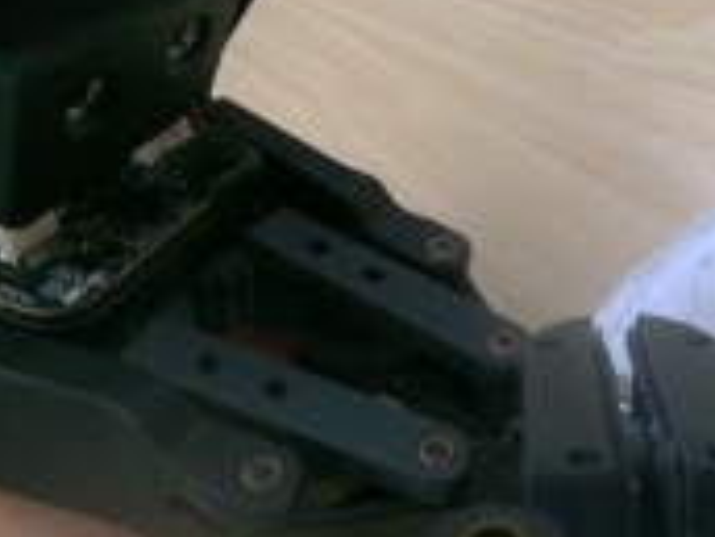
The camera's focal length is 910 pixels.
(1) So how far away from us is the spot at pixel (513, 14) in this picture? I need it in cm. Format: JSON
Solution: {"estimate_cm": 28.3}
(2) How far back from the lens is the spot at pixel (193, 322)? I need it in cm. Format: JSON
Solution: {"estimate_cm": 16.0}
(3) how about the spot at pixel (334, 118), is it farther than 50 cm from the camera
Format: JSON
Solution: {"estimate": false}
(4) Of the spot at pixel (363, 268) and the spot at pixel (563, 310), which is a longer way from the camera? Format: JSON
Solution: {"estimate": "spot at pixel (563, 310)"}
(5) Is the spot at pixel (417, 493) less than 6 cm out from the lens? Format: JSON
Solution: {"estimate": false}
